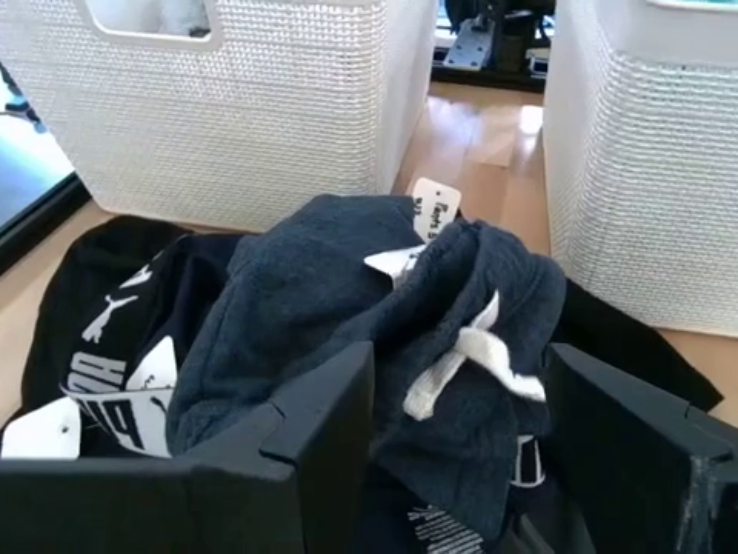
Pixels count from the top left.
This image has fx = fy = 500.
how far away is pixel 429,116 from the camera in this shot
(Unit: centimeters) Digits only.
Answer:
58.8
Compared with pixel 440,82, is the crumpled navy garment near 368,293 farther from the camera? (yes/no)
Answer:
no
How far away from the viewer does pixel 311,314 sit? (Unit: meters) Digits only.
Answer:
0.199
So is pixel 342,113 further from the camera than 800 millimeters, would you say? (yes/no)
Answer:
no
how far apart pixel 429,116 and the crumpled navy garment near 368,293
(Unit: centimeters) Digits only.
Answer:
43.9
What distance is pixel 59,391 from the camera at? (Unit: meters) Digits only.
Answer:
0.279
